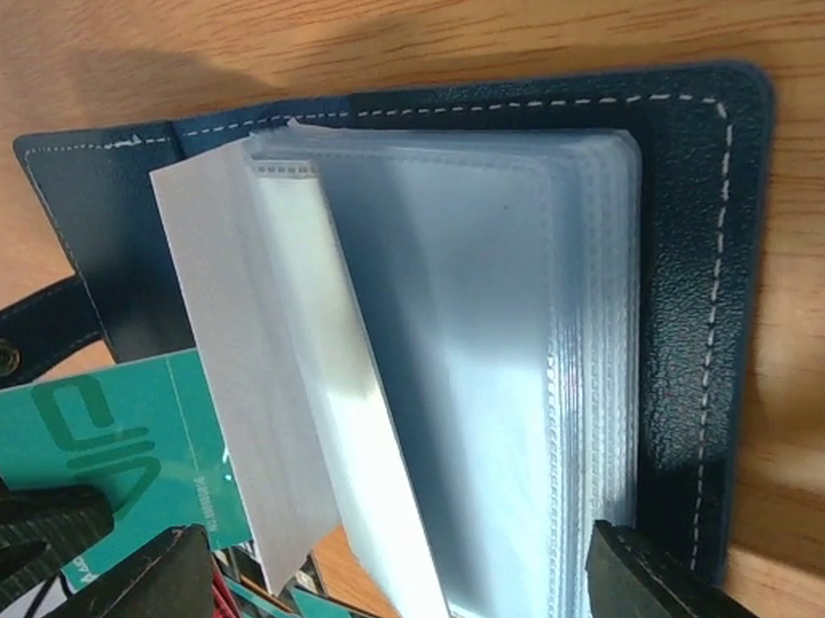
How far must the jaws travel forward to reach the level of the teal credit card at pixel (103, 439)? I need it in cm. Just the number.

5.2

Is the teal credit card at pixel (103, 439) left or right of the gripper, and by how much? I need it in cm. Just the number. Count right as positive.

-7.1

